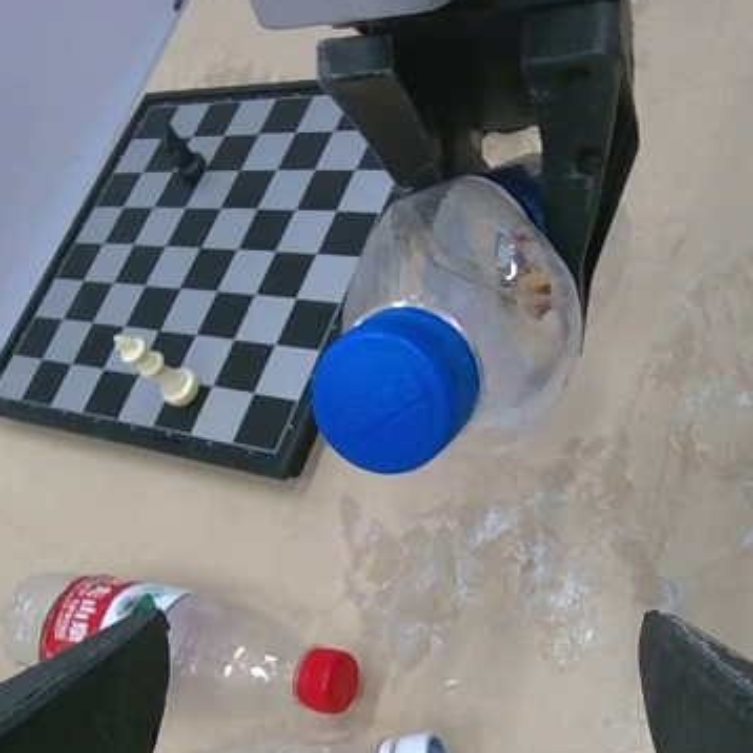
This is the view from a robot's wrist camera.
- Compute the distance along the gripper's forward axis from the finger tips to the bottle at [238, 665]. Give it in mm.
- about 133 mm
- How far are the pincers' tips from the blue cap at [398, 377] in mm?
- about 51 mm
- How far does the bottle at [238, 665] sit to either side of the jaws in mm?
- 96 mm left
